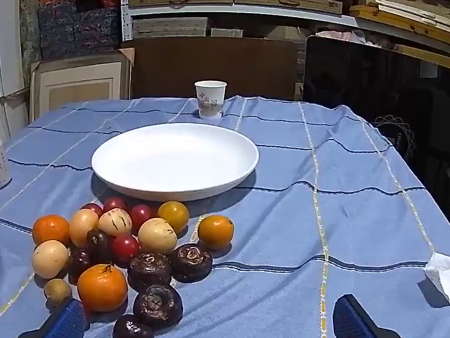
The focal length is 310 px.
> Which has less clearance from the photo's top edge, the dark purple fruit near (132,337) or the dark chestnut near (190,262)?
The dark chestnut
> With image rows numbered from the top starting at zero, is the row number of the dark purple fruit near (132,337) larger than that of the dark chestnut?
Yes
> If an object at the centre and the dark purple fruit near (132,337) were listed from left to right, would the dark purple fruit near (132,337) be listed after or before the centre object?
Before
